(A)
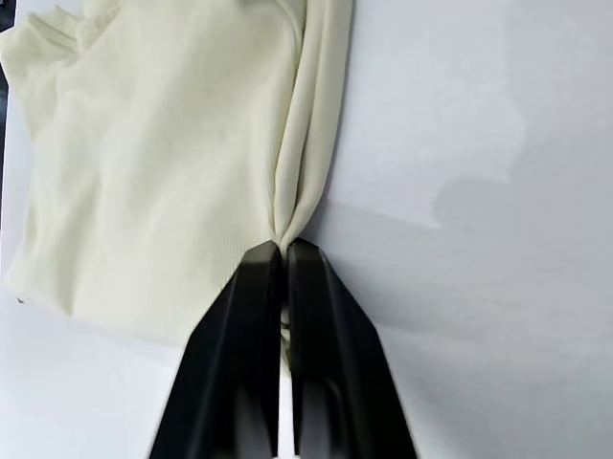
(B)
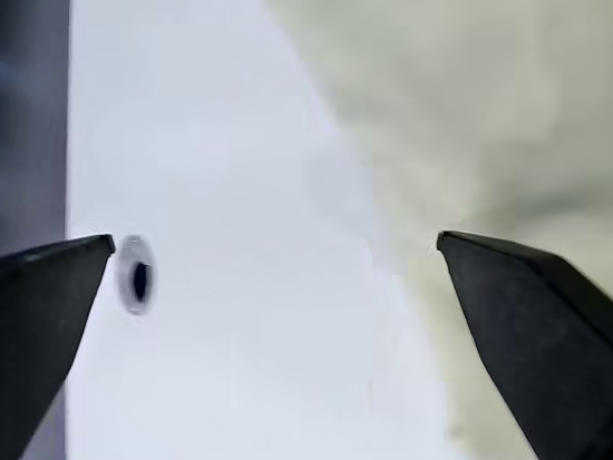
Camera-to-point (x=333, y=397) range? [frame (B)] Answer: 6 inches.
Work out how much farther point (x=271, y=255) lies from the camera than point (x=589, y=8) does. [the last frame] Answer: 3 inches.
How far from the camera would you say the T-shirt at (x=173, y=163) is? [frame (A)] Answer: 5 inches.
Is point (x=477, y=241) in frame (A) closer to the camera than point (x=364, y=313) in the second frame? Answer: Yep.
